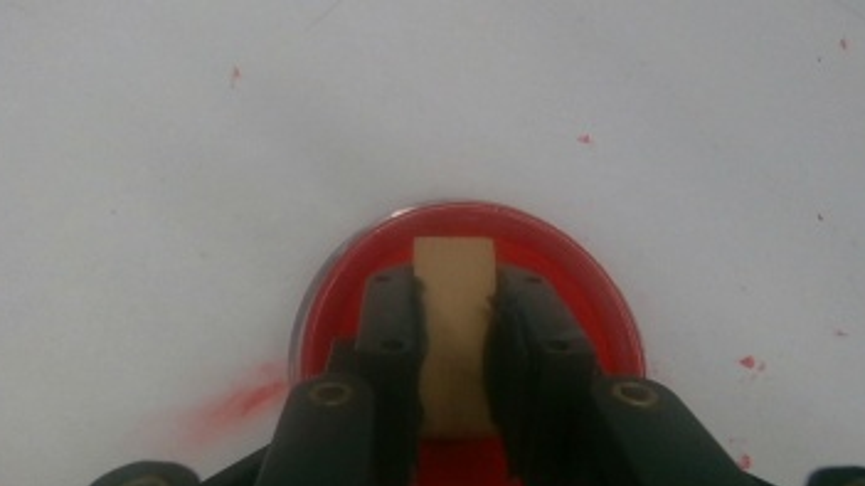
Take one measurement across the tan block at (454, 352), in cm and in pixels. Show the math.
True span ~ 3.7 cm
Edge pixels: (454, 238), (454, 437)
Span in pixels = 437 - 238 = 199 px
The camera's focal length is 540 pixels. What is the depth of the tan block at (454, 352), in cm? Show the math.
Depth = focal length * true span / span in pixels = 540 * 3.7 / 199 = 10.0 cm
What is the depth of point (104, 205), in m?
0.132
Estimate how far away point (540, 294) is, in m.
0.092
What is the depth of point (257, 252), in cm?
13.3
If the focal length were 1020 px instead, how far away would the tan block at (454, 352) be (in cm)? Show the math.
Depth = focal length * true span / span in pixels = 1020 * 3.7 / 199 = 19.0 cm
